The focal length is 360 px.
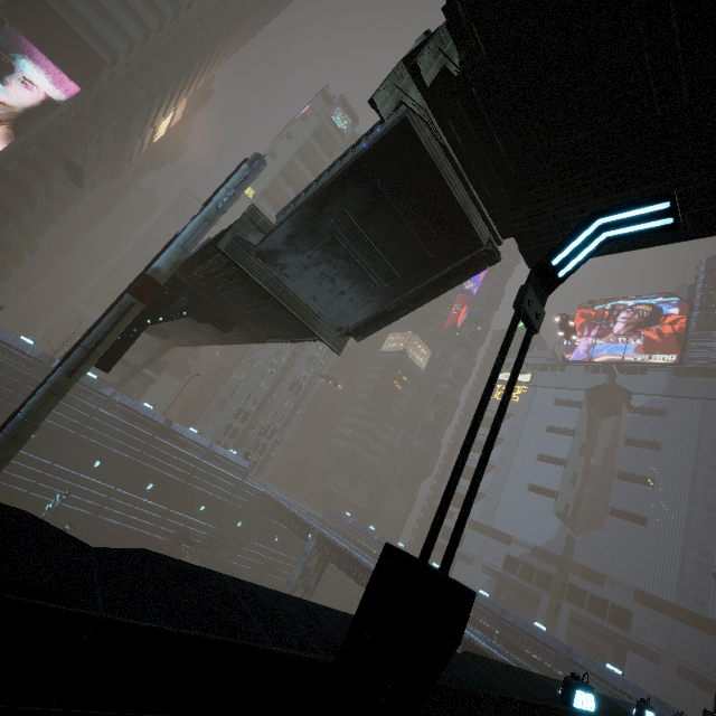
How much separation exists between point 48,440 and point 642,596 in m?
75.1

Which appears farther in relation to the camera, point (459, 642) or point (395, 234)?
point (395, 234)

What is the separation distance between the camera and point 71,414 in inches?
1353

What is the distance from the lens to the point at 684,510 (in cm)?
5000

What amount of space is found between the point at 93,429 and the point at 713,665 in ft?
239

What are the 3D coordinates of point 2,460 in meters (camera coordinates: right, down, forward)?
(-11.76, 3.39, 11.85)

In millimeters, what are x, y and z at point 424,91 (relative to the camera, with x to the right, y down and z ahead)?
(1578, -6324, 8484)

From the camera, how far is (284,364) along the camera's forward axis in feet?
216

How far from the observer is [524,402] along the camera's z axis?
249 ft

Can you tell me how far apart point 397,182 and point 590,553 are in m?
65.4

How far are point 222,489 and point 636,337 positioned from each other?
3017 inches

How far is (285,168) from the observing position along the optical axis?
6681 centimetres

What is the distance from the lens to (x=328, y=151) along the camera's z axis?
72.4m

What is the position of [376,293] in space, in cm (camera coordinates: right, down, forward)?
(62, -217, 1209)

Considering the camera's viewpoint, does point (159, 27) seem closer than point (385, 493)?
Yes

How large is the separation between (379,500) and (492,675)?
7537 centimetres

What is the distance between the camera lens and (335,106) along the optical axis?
73.2 meters

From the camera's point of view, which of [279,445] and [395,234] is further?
[279,445]

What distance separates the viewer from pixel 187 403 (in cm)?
7238

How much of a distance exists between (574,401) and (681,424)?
16.1 m

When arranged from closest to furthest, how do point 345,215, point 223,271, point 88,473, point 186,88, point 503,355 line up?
point 503,355
point 345,215
point 223,271
point 88,473
point 186,88

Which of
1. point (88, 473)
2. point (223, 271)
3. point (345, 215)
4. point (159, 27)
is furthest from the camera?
point (159, 27)

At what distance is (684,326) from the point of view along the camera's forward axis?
2522 inches
